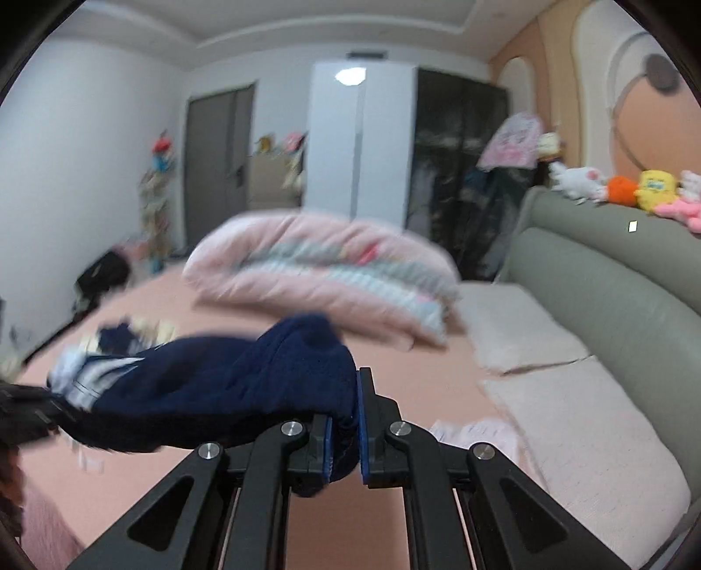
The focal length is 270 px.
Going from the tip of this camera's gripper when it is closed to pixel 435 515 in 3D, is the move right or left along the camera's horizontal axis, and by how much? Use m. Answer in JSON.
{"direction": "right", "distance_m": 0.018}

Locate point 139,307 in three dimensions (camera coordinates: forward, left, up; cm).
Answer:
(76.2, 76.5, -1.5)

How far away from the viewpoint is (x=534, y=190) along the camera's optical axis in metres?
1.00

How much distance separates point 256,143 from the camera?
1.89 meters

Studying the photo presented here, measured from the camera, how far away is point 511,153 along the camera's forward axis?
1.19 meters

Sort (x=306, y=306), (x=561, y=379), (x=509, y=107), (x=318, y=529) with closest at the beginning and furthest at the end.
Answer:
(x=318, y=529)
(x=561, y=379)
(x=306, y=306)
(x=509, y=107)

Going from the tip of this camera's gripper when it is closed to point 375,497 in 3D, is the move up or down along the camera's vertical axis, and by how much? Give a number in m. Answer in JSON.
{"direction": "down", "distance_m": 0.255}

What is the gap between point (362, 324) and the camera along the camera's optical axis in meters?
0.75

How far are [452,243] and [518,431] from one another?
167.4 centimetres

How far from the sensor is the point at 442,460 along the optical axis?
0.06 metres

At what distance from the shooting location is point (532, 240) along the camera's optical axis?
3.204 ft

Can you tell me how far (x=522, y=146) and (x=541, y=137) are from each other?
18.3 cm

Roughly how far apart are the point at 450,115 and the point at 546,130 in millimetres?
808

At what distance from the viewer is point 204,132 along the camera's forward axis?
1.90 metres

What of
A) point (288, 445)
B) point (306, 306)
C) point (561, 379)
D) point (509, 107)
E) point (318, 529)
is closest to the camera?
point (288, 445)

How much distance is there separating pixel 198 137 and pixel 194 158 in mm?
227

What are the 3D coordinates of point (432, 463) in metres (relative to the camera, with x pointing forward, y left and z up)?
(0.060, -0.022, -0.043)

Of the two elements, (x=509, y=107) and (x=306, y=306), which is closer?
(x=306, y=306)

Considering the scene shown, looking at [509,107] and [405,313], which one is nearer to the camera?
[405,313]

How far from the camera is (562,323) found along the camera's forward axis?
746 millimetres

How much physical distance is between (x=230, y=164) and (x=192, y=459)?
8.492ft

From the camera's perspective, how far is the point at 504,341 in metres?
0.68

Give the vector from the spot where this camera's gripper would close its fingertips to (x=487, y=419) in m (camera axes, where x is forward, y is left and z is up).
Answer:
(0.340, -0.287, -0.205)

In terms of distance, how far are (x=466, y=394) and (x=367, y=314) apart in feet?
1.08

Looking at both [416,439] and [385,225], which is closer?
[416,439]

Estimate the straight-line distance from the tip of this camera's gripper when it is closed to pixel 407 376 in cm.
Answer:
50.6

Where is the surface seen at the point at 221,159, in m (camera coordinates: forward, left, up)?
(2.021, 1.174, 1.323)
